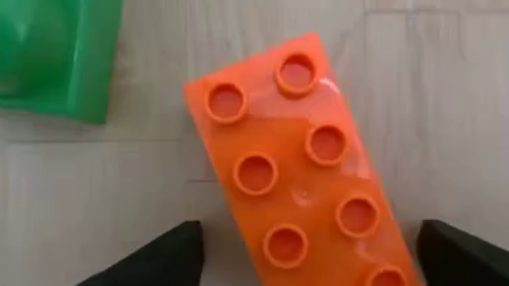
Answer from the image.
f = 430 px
Q: Which horizontal and vertical shift centers the end effector on the orange block located at (x=306, y=228)?
A: 0.3 cm left, then 1.5 cm up.
Q: Please give the horizontal and the vertical move that line up the jaws with the green block located at (x=13, y=9).
A: 5.6 cm left, then 5.5 cm up.
